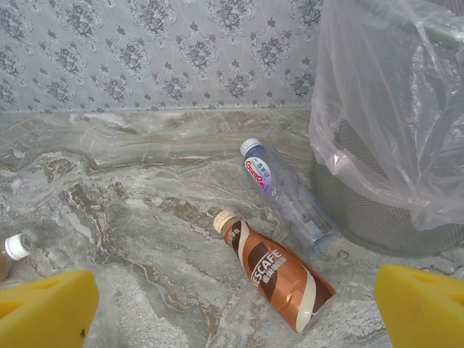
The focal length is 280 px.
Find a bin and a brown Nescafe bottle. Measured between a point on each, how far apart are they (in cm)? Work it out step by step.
Bin: pixel (377, 210), depth ≈ 28.1 cm
Brown Nescafe bottle: pixel (279, 275), depth ≈ 28.8 cm
Offset in the image plane ≈ 11.8 cm
Depth offset = 28.8 − 28.1 = 0.7 cm
Total distance = √(offset in the image plane² + depth offset²) = √(11.8² + 0.7²) = 11.8 cm
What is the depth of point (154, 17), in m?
0.417
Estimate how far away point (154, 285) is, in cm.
35.0
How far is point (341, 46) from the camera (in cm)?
20.1
